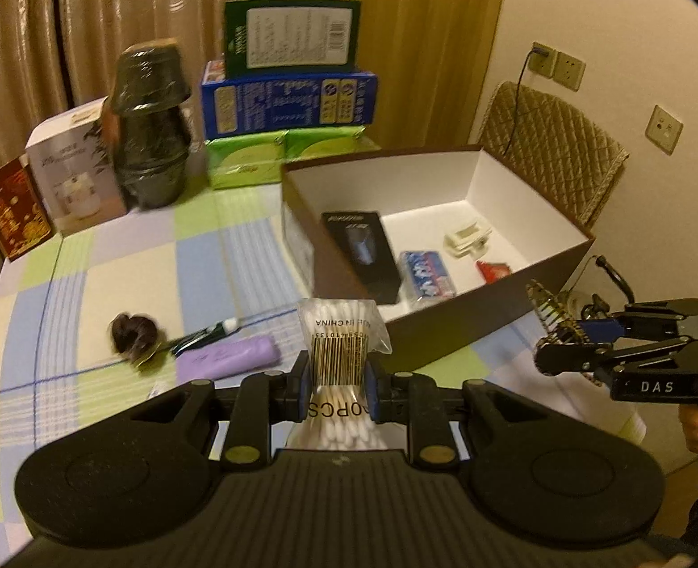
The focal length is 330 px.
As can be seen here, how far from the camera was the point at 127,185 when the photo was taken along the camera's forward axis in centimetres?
41.1

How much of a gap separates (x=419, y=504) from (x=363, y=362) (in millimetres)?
96

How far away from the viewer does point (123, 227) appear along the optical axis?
1.442 ft

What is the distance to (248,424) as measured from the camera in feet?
0.236

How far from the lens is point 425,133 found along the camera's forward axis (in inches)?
34.95

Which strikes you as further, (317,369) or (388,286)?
(388,286)

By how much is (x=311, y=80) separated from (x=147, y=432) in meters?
0.509

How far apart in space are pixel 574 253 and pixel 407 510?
405 mm

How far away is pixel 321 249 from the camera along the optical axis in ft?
1.007

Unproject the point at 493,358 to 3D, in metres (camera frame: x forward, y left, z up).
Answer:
(0.356, -0.168, -0.087)

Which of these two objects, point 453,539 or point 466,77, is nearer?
point 453,539

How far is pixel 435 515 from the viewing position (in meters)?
0.045

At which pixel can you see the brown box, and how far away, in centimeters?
[459, 320], 29.2 centimeters

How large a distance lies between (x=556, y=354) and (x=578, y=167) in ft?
2.281

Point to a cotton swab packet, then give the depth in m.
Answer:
(342,346), 0.145 m

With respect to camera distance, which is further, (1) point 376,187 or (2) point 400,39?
(2) point 400,39

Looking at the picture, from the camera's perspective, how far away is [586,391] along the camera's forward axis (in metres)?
0.330

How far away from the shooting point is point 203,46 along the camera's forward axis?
981mm

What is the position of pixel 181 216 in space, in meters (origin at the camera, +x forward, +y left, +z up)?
(0.469, 0.262, 0.105)
